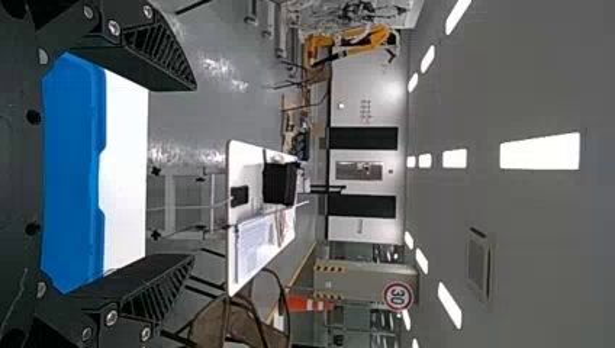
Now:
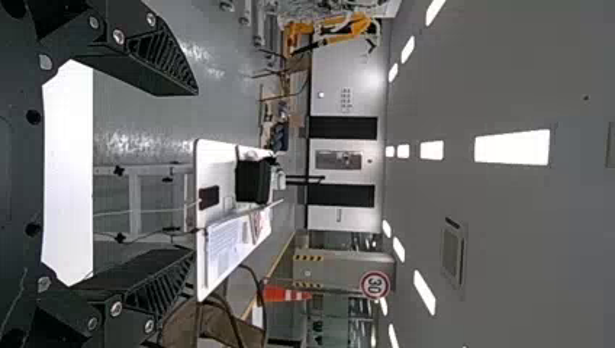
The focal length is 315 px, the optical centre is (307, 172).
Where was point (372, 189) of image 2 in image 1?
[393, 200]
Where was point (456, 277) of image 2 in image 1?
[482, 289]
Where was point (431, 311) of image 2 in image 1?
[457, 323]
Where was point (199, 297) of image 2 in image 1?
[230, 295]
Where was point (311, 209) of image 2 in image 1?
[331, 220]
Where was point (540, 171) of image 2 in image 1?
[570, 177]
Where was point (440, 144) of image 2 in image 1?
[463, 152]
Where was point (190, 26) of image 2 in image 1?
[218, 40]
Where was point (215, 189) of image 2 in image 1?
[245, 189]
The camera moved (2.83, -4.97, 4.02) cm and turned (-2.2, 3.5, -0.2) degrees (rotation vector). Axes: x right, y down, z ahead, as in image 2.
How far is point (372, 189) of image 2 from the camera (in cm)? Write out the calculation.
In image 1: (393, 200)
Lens distortion: small
Without the rotation = (393, 200) rotated by (2.2, -3.5, 0.2) degrees = (372, 188)
Parallax in y = 188 − 189 = -1 px, too small to triangulate
Estimated depth ≈ 994.1 cm
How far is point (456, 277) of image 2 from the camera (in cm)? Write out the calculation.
In image 1: (482, 289)
Lens distortion: small
Without the rotation = (482, 289) rotated by (2.2, -3.5, 0.2) degrees = (455, 273)
Parallax in y = 273 − 277 = -4 px, too small to triangulate
Estimated depth ≈ 397.5 cm
